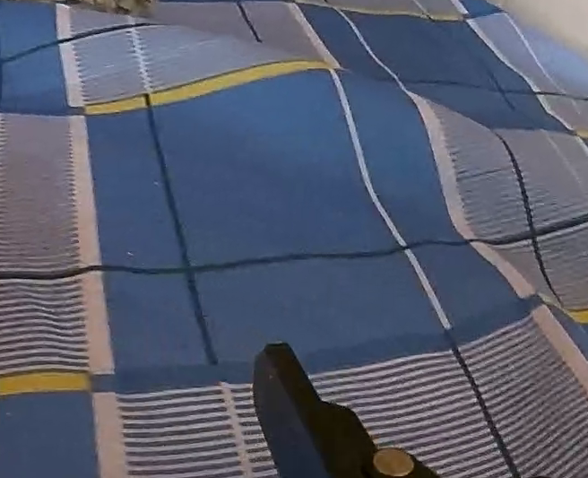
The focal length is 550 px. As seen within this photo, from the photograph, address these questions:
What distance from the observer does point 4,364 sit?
157mm

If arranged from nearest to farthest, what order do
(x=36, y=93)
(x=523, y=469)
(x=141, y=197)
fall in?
(x=523, y=469) < (x=141, y=197) < (x=36, y=93)

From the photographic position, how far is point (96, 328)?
0.577 feet

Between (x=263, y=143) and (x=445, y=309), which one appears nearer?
(x=445, y=309)

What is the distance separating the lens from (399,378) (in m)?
0.19

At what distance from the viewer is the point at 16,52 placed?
266mm

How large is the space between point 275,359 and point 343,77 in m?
0.20

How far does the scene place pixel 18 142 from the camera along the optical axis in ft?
0.76

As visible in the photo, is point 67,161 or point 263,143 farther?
point 263,143

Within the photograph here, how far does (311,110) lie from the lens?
267 mm

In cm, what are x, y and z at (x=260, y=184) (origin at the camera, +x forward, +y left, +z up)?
(24.9, 1.5, 2.5)

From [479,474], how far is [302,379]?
0.11 m

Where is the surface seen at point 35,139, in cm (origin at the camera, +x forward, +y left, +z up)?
(23.4, 11.9, 4.7)

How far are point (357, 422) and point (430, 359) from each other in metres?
0.12

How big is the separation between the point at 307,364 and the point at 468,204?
0.413ft

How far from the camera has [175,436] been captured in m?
0.16

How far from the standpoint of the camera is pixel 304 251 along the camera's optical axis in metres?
0.23

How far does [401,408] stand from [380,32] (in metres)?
0.30

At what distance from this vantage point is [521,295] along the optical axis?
22.4 cm

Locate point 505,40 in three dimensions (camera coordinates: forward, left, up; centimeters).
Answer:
(43.5, -19.4, 16.2)

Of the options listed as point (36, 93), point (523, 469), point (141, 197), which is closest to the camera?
point (523, 469)

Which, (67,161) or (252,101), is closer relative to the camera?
(67,161)

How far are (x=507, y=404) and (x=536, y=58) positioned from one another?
1.115 feet
